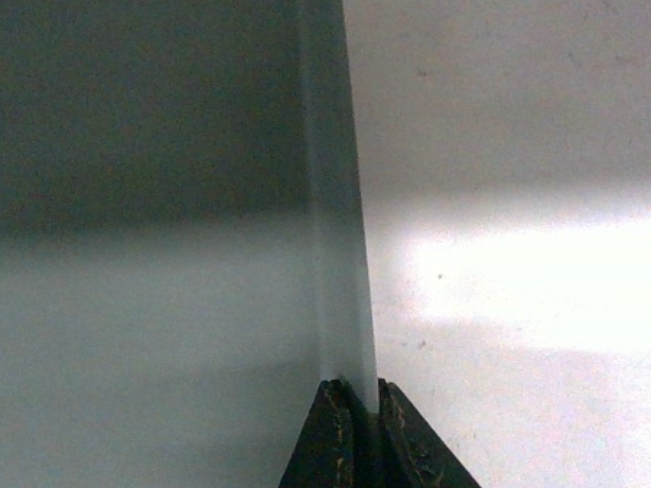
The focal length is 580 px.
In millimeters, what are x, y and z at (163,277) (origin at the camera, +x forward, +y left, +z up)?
(115, 33, -7)

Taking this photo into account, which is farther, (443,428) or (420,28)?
(420,28)

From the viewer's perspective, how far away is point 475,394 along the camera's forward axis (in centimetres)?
10.3

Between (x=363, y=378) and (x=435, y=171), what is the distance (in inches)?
1.71

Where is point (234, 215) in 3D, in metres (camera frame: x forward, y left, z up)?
(0.118, 0.019, 0.006)

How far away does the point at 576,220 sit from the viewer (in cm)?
11.3

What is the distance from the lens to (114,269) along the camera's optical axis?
0.382 feet

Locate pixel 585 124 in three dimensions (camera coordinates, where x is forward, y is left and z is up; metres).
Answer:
(0.118, -0.051, 0.024)

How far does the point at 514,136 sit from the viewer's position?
118 millimetres

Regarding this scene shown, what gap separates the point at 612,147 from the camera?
116 millimetres

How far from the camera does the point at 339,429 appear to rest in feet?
0.270

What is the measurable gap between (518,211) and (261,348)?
0.184 feet

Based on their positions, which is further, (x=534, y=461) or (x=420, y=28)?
(x=420, y=28)

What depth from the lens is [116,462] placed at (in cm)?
10.6

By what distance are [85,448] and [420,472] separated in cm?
6.8

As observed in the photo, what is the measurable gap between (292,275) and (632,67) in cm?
8.0

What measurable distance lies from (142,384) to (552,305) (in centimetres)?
7.9

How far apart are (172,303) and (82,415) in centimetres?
2.8

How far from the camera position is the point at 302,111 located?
12.1 cm

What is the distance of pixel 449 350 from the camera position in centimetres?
10.5
